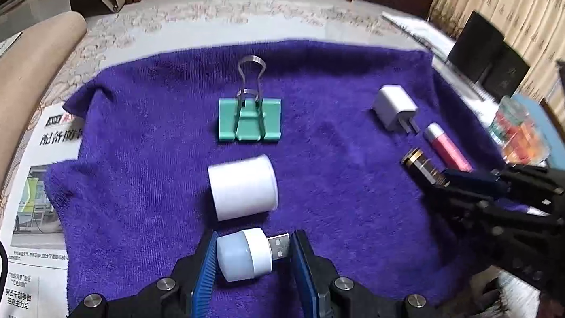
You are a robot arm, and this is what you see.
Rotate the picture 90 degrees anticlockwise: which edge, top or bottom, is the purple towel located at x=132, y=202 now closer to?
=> Bottom.
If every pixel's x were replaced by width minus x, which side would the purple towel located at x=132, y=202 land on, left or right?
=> Right.
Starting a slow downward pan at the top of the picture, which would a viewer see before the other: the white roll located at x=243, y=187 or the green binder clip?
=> The green binder clip.
